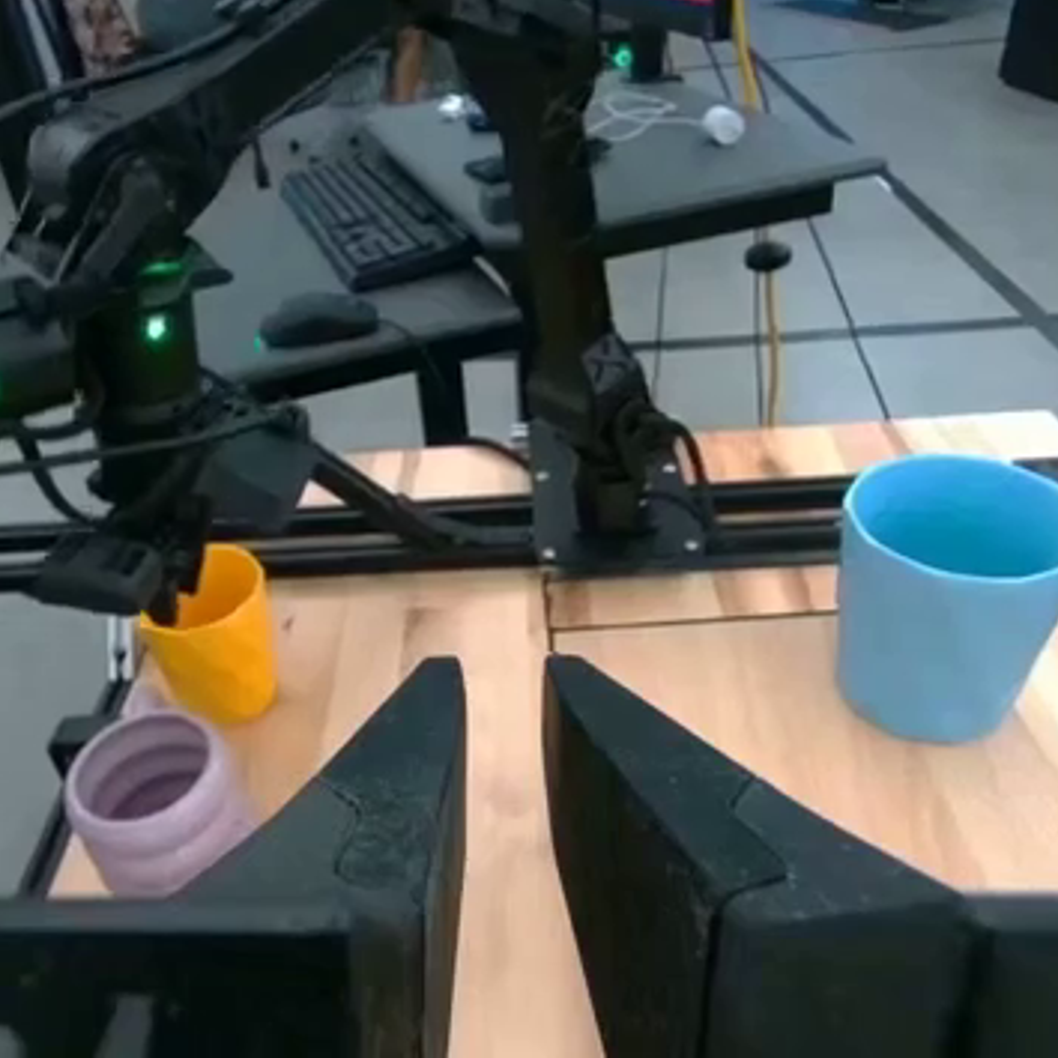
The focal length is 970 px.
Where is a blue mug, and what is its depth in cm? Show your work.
Location: (975, 539)
Edge pixels: (863, 713), (1009, 466)
Apparent span = √((1009 − 863)² + (713 − 466)²) = 287 px
Actual span ≈ 11.9 cm
Distance from the camera = focal length × actual span ÷ apparent span = 970 × 11.9 ÷ 287 = 40.2 cm
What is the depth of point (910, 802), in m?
0.386
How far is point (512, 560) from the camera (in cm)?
75.9
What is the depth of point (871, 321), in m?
2.792
